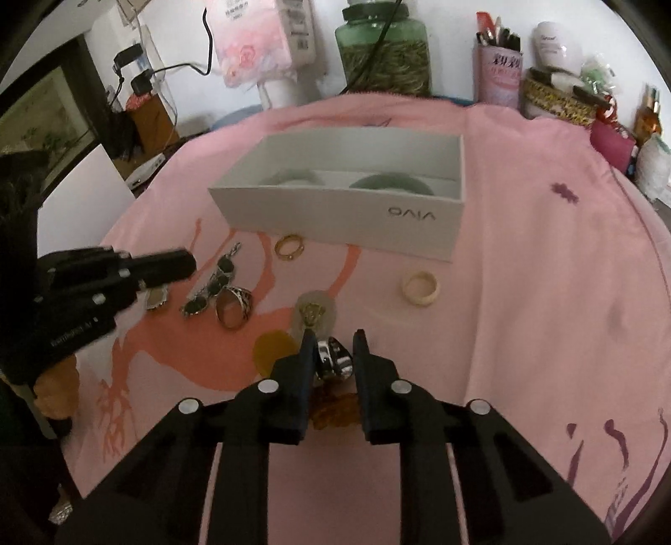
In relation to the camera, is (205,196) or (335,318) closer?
(335,318)

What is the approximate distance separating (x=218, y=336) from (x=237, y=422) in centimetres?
10.4

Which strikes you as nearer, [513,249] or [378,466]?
[378,466]

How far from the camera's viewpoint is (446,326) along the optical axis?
4.93 inches

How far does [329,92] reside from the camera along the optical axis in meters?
0.368

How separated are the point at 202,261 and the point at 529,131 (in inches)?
14.92

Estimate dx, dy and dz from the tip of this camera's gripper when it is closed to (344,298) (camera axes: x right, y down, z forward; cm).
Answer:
(0.5, -2.2, 2.1)

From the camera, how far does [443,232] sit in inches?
5.22

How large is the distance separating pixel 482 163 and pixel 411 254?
0.145 metres

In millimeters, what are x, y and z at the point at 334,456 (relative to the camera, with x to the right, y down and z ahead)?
(0, 85, 98)

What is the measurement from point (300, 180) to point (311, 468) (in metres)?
0.231

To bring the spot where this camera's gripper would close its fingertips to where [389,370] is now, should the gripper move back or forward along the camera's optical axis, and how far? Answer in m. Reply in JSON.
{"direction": "back", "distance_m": 0.039}

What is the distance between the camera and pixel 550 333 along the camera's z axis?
0.103m

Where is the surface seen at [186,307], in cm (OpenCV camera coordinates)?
(-10.8, 2.5, 16.7)

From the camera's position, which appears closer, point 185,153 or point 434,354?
point 434,354

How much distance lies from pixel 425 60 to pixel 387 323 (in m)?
0.311

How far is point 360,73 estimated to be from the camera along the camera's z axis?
253 millimetres

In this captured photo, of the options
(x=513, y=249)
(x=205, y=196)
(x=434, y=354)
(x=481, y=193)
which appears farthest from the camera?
(x=205, y=196)

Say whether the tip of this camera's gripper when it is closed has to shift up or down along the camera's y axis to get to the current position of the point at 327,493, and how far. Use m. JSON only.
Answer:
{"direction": "down", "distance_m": 0.064}

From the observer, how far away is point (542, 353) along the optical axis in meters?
0.099

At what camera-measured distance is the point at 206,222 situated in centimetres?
23.5

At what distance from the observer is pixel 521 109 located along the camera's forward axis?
21.7 cm

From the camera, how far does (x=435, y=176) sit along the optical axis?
19.9 centimetres

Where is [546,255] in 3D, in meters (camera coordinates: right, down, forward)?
(0.146, -0.012, 0.132)

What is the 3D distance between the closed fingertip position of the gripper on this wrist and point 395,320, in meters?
0.035

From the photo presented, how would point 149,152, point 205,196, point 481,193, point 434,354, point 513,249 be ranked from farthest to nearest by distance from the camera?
point 149,152
point 205,196
point 481,193
point 513,249
point 434,354

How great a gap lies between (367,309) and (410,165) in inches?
5.35
